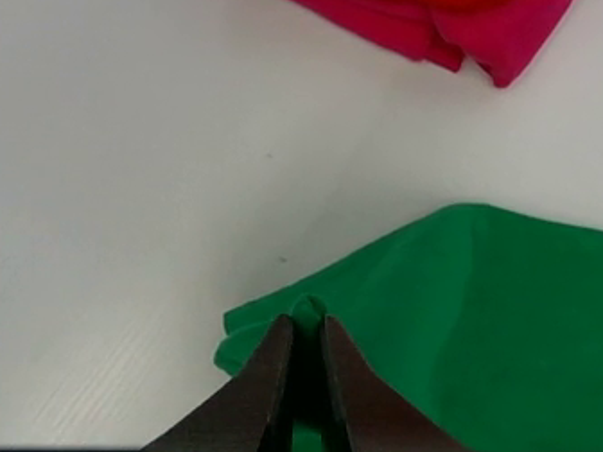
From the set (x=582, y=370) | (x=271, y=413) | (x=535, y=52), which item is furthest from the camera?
(x=535, y=52)

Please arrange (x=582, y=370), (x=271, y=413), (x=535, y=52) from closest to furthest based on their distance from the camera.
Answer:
(x=271, y=413), (x=582, y=370), (x=535, y=52)

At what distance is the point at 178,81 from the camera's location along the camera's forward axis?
17.90 inches

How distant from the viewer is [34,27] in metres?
0.464

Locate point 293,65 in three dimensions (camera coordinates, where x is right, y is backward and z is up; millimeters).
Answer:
(-5, -456, 102)

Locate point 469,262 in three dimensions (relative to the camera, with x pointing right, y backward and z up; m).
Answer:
(0.100, -0.419, -0.022)

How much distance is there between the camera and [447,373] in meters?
0.407

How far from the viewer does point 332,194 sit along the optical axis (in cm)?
43.8

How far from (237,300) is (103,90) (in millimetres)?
160

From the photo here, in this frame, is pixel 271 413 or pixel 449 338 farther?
pixel 449 338

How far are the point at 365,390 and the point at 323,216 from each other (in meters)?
0.333

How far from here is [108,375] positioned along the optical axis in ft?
1.369

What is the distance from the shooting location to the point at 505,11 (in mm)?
410

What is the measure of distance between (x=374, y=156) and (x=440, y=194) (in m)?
0.047

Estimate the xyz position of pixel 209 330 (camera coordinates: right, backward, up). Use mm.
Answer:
(-55, -422, -63)

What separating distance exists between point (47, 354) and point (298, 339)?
1.058 ft

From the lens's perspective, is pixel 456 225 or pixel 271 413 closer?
pixel 271 413

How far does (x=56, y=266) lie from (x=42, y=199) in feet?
0.141

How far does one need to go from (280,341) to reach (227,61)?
0.353m

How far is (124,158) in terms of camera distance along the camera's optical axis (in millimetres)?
445

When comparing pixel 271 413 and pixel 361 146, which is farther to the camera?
pixel 361 146

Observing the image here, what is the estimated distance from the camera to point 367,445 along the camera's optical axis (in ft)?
0.271

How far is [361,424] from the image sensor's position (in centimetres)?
9.0
